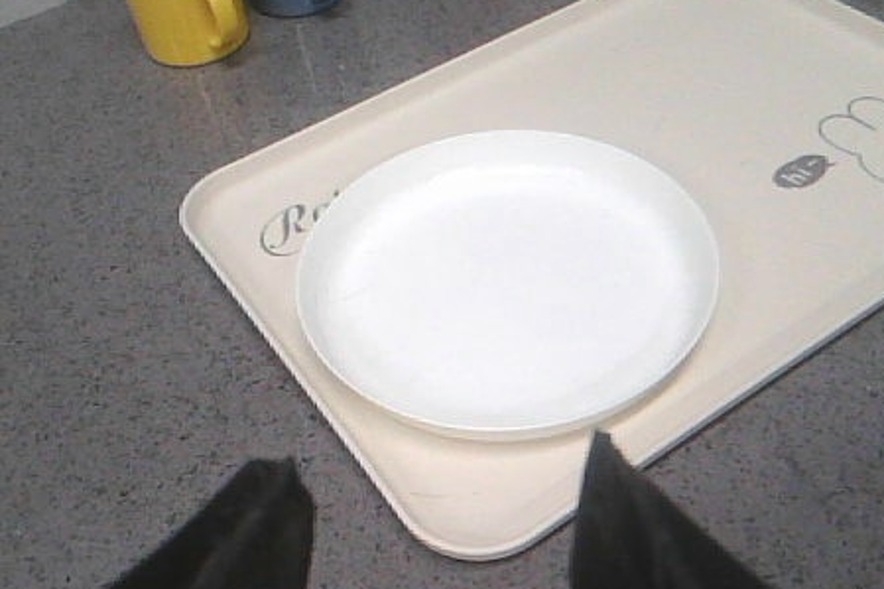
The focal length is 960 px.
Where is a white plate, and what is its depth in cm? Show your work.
Position in the image: (505, 282)
Edge pixels: (298, 284), (717, 284)
Apparent size = 717 - 298 = 419 px
True size ~ 18.1 cm
Distance = focal length * true size / apparent size = 960 * 18.1 / 419 = 41.5 cm
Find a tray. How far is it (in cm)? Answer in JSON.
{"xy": [845, 154], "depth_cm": 47.5}
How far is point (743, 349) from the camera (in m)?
0.399
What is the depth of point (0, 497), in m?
0.390
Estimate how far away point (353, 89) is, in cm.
56.1
